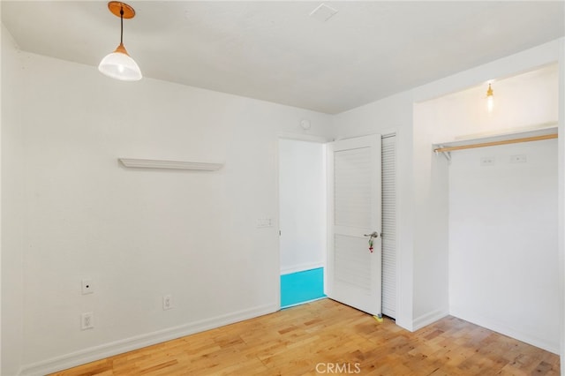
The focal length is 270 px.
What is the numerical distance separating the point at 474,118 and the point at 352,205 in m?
1.70

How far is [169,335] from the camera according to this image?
2641 mm

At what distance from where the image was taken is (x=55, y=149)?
2211 mm

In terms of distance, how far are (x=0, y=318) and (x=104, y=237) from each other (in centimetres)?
79

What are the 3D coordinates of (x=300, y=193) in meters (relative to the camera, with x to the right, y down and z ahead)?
(0.35, 0.11, 5.11)

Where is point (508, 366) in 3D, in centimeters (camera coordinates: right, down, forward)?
(190, 150, 223)

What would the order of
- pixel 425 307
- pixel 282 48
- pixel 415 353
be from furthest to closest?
pixel 425 307
pixel 415 353
pixel 282 48

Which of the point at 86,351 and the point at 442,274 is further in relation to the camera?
the point at 442,274

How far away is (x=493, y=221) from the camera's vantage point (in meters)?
2.86

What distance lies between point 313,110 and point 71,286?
10.6 ft

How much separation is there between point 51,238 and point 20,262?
0.24 m

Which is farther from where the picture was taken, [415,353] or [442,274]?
[442,274]

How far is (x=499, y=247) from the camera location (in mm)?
2811

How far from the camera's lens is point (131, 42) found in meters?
1.98

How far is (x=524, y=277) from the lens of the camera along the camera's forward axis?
2.62 m

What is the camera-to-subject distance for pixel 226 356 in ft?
7.84

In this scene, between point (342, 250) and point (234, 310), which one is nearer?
point (234, 310)

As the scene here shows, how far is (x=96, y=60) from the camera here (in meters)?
2.24

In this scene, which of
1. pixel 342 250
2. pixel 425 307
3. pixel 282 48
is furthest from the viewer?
pixel 342 250

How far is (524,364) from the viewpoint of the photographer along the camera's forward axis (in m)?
2.26

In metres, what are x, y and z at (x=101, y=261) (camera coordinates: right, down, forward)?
(-1.60, 0.65, 2.36)

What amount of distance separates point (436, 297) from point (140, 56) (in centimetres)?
388

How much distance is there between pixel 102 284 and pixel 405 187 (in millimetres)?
3125
